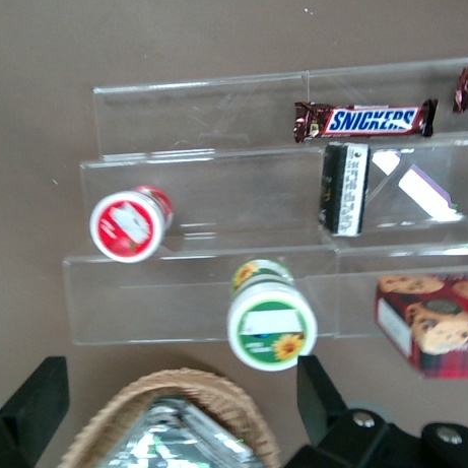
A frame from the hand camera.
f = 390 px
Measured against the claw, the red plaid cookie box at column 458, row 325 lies right.
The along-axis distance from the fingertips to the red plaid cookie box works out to 8.3 centimeters.
